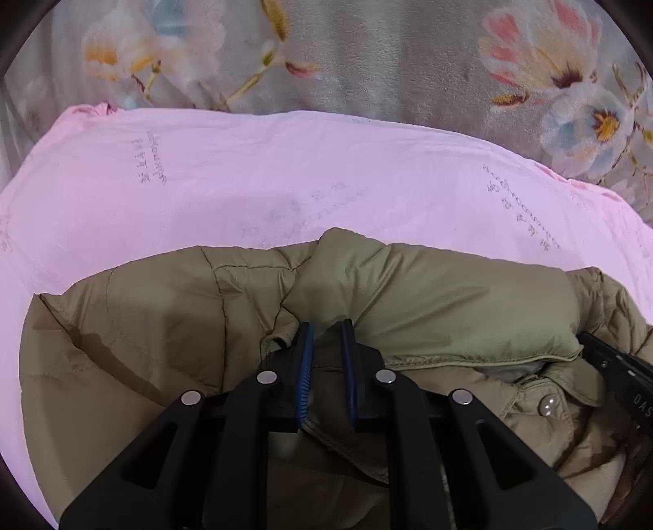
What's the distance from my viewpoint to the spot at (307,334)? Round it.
11 cm
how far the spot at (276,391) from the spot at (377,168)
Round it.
18 cm
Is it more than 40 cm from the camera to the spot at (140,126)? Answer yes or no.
No
